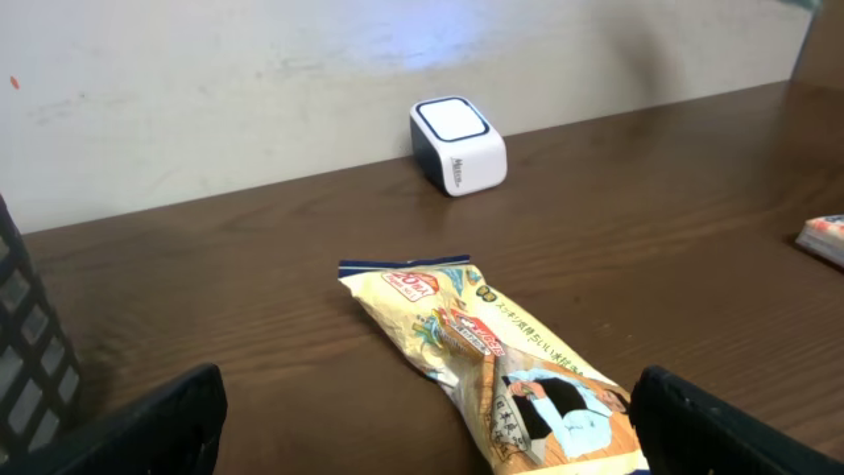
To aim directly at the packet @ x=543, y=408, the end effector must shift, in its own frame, down.
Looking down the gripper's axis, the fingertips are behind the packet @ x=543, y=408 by 76 millimetres.
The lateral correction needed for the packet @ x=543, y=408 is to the right.
